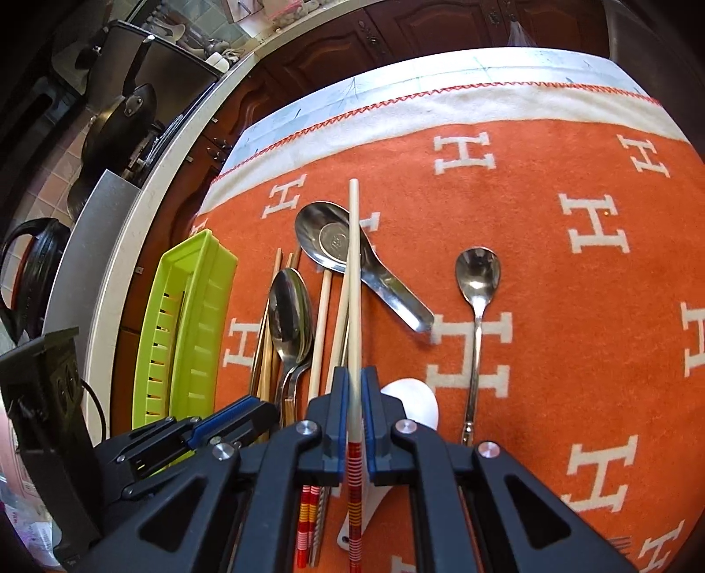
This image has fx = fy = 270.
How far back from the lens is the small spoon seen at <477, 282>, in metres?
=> 0.133 m
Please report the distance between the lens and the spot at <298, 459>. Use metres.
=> 0.068 m
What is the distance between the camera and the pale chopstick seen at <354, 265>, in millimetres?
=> 138 mm
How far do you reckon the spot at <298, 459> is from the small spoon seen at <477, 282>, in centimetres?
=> 11.9 cm
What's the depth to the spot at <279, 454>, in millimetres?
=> 66 mm
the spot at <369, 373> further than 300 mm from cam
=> no
